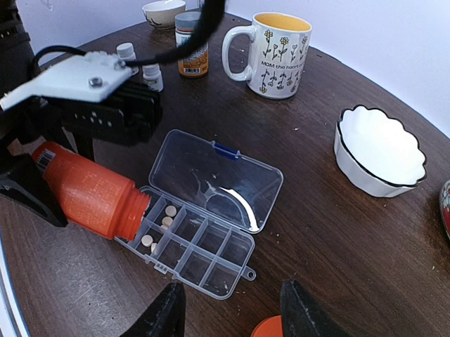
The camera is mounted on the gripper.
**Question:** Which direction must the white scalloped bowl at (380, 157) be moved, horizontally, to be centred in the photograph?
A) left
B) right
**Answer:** A)

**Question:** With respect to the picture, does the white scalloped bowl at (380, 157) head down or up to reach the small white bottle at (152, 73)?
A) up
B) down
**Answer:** A)

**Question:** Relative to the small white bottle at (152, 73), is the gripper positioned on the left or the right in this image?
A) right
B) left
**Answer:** A)

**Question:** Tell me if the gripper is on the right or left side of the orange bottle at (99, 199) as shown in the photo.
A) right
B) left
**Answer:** A)

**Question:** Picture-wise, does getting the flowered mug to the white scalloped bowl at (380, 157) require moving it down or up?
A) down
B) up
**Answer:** A)

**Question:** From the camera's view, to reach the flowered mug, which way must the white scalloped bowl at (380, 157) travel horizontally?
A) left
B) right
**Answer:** A)

